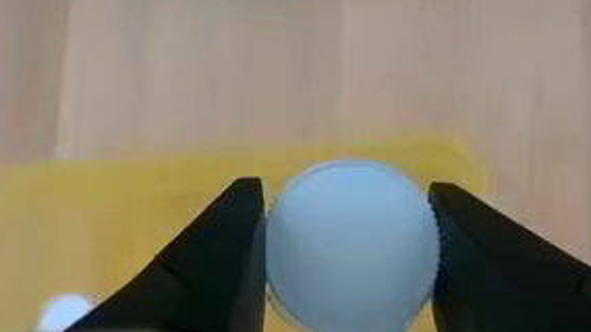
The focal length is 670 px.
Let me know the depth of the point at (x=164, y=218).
30.3 cm

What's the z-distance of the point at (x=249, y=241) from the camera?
8.6 cm

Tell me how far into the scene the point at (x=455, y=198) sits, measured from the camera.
10.2 cm

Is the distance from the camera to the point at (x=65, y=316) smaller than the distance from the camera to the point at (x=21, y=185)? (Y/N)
Y

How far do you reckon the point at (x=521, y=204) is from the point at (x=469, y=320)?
17.7 cm

